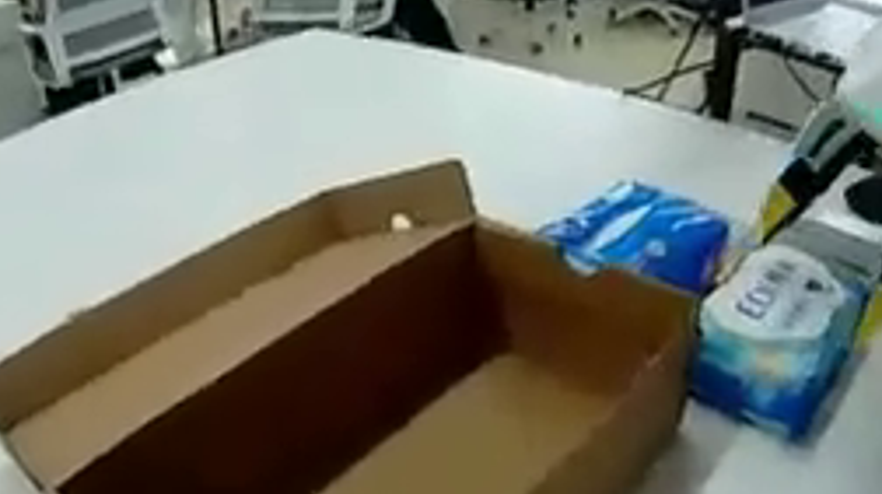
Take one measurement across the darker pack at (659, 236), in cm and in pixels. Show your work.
Physical size: about 11.3 cm
Opposite edges: (569, 215), (722, 252)
Apparent size = sqrt((722 - 569)^2 + (252 - 215)^2) = 157 px
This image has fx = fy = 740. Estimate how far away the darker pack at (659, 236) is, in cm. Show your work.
Distance = focal length * physical size / apparent size = 740 * 11.3 / 157 = 53.3 cm
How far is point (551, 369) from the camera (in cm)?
46.1
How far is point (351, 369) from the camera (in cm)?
39.9
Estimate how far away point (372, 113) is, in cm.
85.0
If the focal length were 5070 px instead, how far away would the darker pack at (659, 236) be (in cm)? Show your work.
Distance = focal length * physical size / apparent size = 5070 * 11.3 / 157 = 364.9 cm
